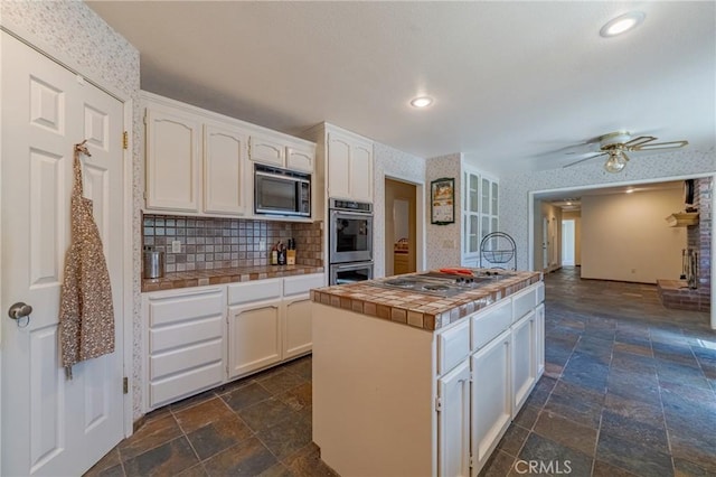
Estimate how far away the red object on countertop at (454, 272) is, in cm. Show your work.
Edge pixels: (438, 270), (473, 273)
Actual span ≈ 25.9 cm
Span in the image = √((473 - 438)² + (273 - 270)²) = 35 px
Focal length ≈ 290 px
Distance = focal length · actual span / span in the image = 290 · 25.9 / 35 = 214.6 cm
